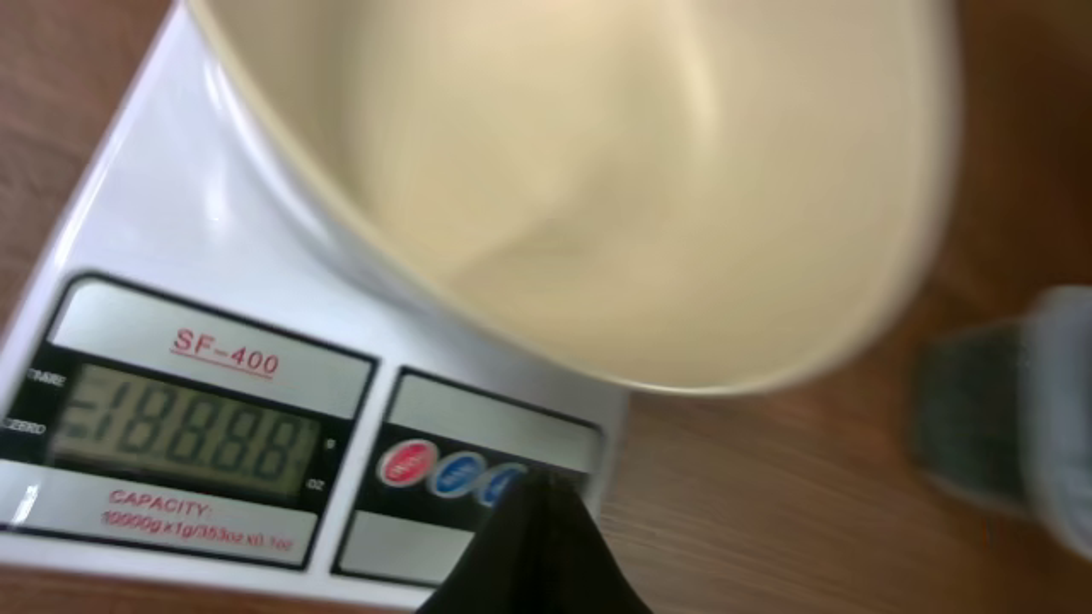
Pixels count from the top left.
Seen from the camera, which direction should I sweep my arm to get from the grey display over to the round buttons near <447, 473>: left or right?
a: right
b: left
a
Which side edge of the image is the grey display close to, right or left?
a: left
b: right
a
